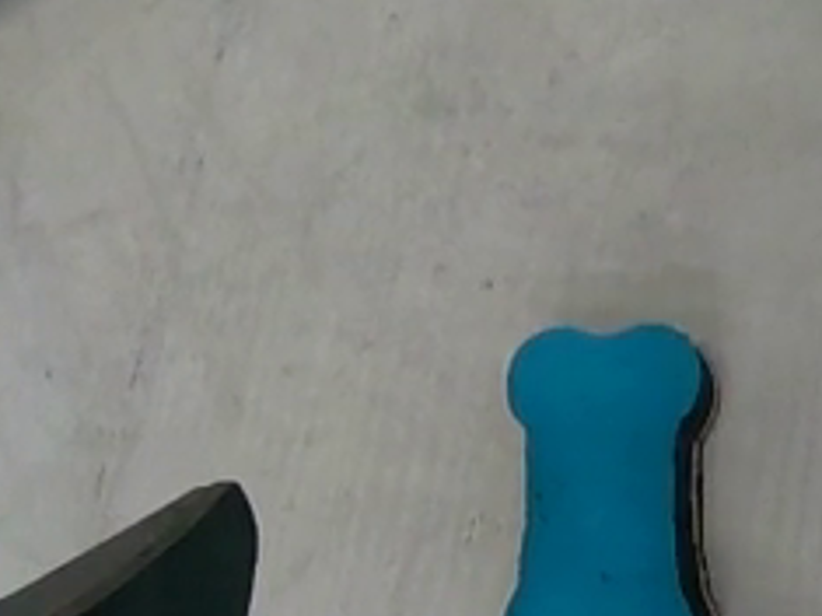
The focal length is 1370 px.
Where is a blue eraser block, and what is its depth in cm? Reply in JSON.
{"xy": [610, 610], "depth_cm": 25.9}
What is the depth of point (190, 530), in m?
0.13
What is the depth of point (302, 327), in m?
0.32
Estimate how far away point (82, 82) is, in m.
0.35
